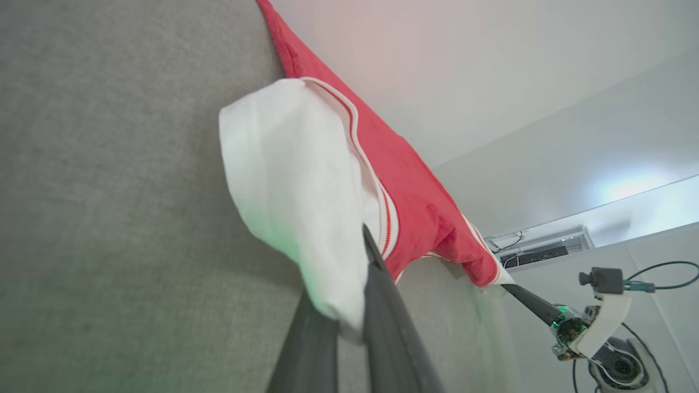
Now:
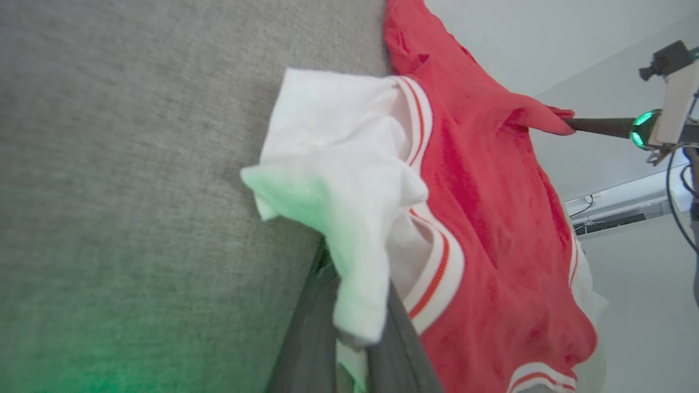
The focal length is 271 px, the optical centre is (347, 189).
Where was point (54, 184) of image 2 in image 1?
out of view
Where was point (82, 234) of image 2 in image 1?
out of view
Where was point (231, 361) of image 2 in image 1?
out of view
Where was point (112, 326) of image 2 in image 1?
out of view
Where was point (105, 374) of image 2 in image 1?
out of view
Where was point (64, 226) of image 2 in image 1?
out of view
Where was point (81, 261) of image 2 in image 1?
out of view
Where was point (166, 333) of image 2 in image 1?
out of view
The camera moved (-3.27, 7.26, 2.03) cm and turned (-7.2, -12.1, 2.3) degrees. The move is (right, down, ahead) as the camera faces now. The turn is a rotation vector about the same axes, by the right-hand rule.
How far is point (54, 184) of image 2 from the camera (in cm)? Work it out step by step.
Same point in image 1: out of view, so can't triangulate
Estimated depth ≈ 6.7 cm
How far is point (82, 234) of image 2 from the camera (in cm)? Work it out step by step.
Same point in image 1: out of view, so can't triangulate
Estimated depth ≈ 6.8 cm
